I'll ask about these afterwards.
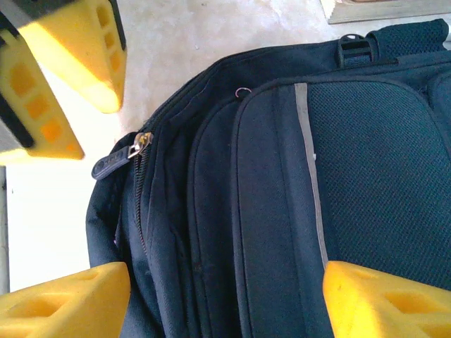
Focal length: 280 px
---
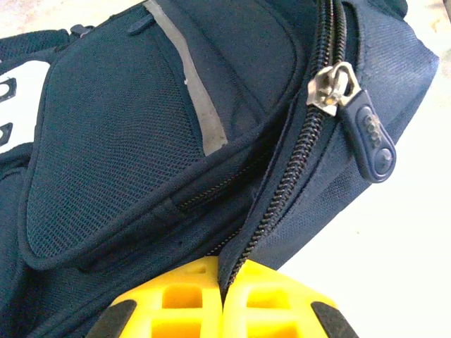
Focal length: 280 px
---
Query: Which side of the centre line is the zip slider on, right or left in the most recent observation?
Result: right
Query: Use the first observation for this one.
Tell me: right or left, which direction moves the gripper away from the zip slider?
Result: right
